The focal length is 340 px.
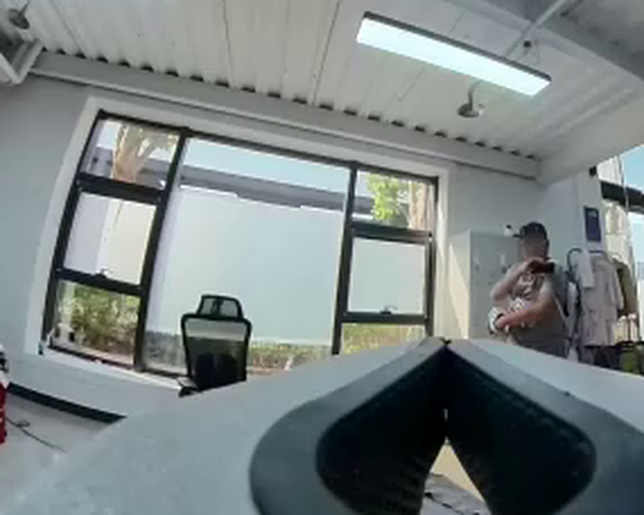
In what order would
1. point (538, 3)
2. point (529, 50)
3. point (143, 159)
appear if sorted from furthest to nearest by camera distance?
point (143, 159), point (529, 50), point (538, 3)

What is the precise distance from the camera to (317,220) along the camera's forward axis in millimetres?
3279

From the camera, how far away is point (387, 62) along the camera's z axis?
6.941 ft

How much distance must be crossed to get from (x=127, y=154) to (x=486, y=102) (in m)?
3.269

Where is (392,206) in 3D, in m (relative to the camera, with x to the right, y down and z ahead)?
(0.685, -0.500, 3.359)

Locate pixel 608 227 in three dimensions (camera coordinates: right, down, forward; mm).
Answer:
(3878, -233, 3595)

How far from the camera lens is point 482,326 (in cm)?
254.0

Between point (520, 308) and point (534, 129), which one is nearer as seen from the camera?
point (520, 308)

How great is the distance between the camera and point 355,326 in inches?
126.60

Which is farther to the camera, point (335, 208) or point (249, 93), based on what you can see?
point (335, 208)

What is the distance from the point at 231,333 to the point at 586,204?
404.2 cm

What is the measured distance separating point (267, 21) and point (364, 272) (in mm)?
2254

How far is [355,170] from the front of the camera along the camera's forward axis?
10.836ft

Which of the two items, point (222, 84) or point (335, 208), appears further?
point (335, 208)

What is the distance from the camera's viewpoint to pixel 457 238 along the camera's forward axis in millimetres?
2821

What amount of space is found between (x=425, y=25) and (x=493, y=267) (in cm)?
196.9

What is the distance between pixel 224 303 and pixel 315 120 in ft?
5.458

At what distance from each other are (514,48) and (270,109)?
2.069 meters

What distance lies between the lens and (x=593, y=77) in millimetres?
1664

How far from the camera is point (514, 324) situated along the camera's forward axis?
1662 millimetres

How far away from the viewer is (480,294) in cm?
256.4

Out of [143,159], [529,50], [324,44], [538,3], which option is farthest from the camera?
[143,159]

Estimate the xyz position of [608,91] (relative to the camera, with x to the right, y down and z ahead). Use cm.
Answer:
(212.3, -120.1, 173.4)
